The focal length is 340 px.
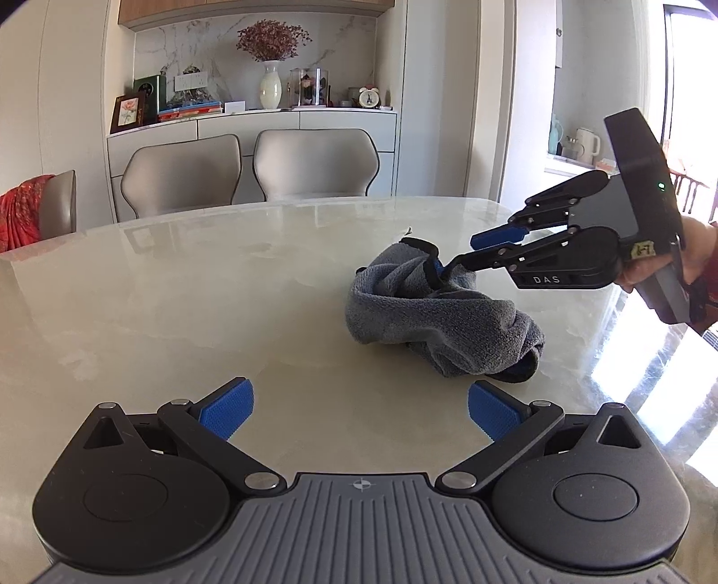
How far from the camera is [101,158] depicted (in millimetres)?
1010

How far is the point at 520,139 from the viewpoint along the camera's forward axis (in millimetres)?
1258

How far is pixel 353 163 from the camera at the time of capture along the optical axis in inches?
46.91

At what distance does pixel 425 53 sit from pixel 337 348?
1.493 metres

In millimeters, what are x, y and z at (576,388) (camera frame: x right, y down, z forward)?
(187, 75, 238)

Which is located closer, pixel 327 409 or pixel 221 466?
pixel 221 466

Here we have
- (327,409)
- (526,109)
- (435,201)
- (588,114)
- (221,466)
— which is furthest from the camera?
(588,114)

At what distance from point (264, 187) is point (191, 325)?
946 millimetres

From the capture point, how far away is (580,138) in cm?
187.6

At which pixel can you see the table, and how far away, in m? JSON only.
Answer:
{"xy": [180, 288], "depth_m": 0.351}

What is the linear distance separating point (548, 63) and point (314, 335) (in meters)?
1.635

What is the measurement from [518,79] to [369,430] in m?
1.525

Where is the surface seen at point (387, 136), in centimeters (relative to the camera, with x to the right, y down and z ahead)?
(12.8, -73.3, 137.0)

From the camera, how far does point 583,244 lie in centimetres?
19.5

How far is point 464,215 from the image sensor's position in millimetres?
645

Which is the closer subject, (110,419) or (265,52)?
(110,419)

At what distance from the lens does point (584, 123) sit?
1904mm

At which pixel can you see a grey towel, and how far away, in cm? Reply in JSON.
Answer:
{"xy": [442, 310], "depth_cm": 21.2}

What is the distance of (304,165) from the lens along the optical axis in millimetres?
1154
